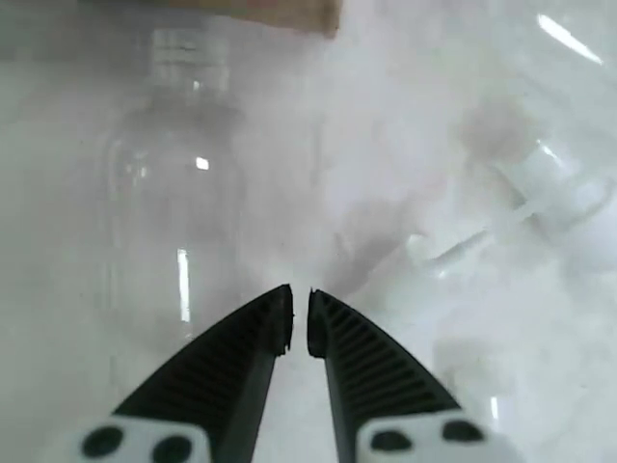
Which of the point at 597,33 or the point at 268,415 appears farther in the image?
the point at 268,415

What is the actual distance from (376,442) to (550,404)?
11.2cm

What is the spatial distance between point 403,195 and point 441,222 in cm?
1.5

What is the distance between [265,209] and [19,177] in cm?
7.6

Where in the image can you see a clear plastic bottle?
(168, 203)

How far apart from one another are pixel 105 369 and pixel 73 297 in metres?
0.030

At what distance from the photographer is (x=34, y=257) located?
0.467ft

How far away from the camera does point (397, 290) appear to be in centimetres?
14.1

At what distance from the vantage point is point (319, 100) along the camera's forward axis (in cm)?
12.2

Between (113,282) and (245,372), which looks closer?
(245,372)

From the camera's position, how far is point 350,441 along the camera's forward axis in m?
0.079

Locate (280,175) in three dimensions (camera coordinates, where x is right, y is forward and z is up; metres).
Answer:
(-0.011, 0.130, 0.017)

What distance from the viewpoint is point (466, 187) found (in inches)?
5.08

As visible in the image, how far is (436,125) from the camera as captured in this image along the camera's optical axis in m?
0.123

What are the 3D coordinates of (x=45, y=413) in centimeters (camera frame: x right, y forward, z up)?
(-10.3, 16.5, -6.9)

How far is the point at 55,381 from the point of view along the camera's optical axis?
15.9 centimetres

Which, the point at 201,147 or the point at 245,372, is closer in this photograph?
the point at 245,372

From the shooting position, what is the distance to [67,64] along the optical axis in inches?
4.80
